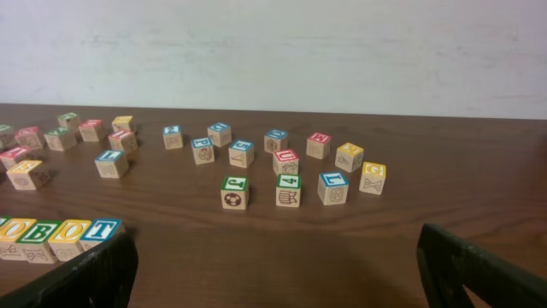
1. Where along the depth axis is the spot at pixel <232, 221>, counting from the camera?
approximately 33.7 cm
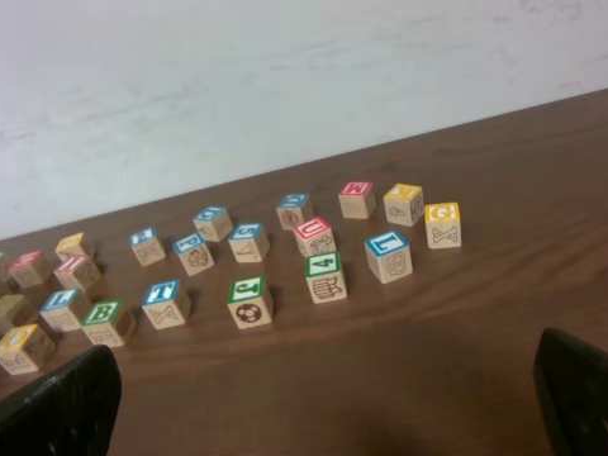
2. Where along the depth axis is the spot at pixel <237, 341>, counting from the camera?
approximately 34.3 cm
